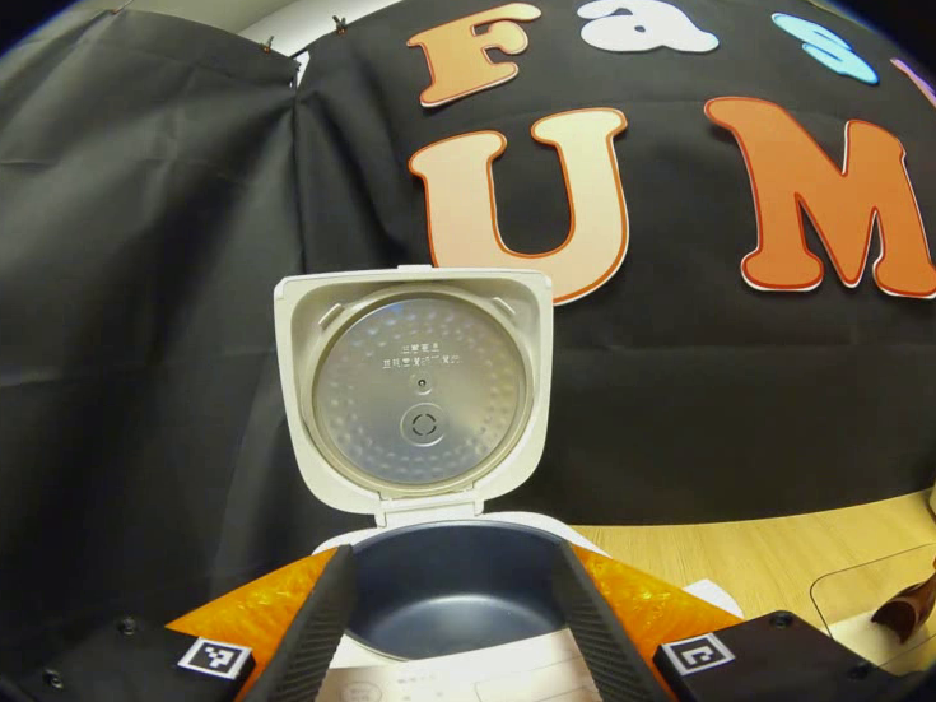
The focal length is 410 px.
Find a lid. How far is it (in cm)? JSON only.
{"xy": [413, 345], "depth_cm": 33.3}
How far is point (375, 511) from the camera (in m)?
0.36
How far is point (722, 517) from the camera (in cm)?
44.5
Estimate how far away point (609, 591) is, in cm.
10.4
